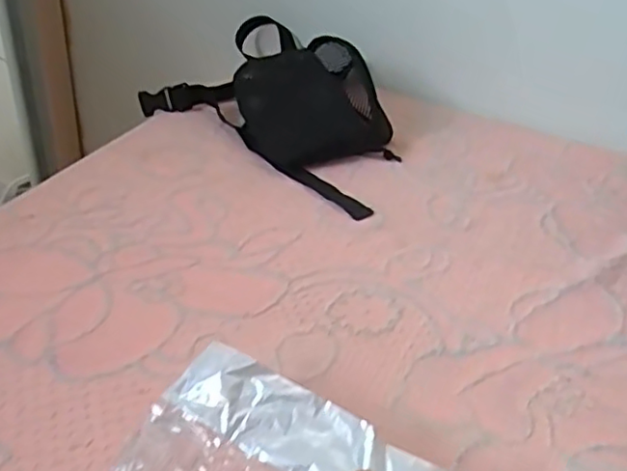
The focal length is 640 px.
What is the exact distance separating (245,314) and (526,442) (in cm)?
22.1

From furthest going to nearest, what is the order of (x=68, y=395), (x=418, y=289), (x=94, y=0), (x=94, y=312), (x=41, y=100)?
1. (x=41, y=100)
2. (x=94, y=0)
3. (x=418, y=289)
4. (x=94, y=312)
5. (x=68, y=395)

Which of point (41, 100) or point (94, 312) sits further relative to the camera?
point (41, 100)

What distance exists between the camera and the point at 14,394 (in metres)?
0.416

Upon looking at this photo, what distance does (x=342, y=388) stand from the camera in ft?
1.463

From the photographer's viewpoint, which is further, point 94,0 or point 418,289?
point 94,0

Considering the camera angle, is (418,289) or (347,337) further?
(418,289)

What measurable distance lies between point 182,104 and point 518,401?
50.9 centimetres

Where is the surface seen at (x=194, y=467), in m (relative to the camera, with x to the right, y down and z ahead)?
(-0.068, 0.132, 0.362)

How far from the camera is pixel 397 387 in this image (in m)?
0.452

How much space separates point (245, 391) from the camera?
15.16 inches

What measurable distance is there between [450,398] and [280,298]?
0.155 m

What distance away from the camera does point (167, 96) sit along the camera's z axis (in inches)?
29.76

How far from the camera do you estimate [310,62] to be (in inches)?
31.78

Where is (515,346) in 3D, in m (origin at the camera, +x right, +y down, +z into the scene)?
(0.157, 0.087, 0.496)

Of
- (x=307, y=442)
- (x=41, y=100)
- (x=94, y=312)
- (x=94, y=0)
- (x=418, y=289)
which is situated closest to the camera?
(x=307, y=442)

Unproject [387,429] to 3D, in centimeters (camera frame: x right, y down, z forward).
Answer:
(4.9, 12.7, 42.0)

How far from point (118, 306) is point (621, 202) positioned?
53.1 centimetres

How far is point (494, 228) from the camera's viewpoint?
2.062 ft

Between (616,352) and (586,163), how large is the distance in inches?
12.60

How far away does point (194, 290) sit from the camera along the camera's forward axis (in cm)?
51.4

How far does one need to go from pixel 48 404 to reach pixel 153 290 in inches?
5.02

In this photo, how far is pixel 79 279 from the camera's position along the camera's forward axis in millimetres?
510
